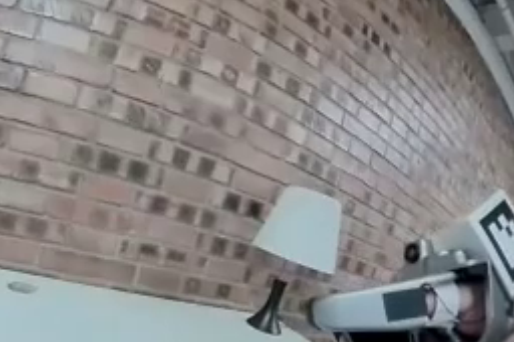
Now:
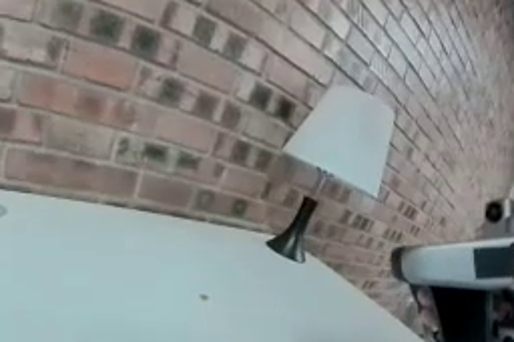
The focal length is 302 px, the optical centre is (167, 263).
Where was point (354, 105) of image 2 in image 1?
[304, 202]
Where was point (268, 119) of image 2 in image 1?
[240, 219]
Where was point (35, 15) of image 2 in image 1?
[60, 156]
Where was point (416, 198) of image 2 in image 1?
hidden
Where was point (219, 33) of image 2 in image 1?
[193, 158]
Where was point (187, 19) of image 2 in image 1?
[167, 151]
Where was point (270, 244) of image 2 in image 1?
[249, 320]
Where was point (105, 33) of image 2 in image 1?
[108, 167]
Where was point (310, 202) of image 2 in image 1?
[280, 284]
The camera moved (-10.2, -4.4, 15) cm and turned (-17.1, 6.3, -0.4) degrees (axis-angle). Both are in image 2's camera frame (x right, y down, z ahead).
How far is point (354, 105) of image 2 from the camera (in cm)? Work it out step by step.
Match in image 1: (304, 202)
Lens distortion: too large to triangulate
Depth ~ 46.7 cm
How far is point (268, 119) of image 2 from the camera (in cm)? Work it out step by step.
Match in image 1: (240, 219)
Lens distortion: too large to triangulate
Depth ~ 59.6 cm
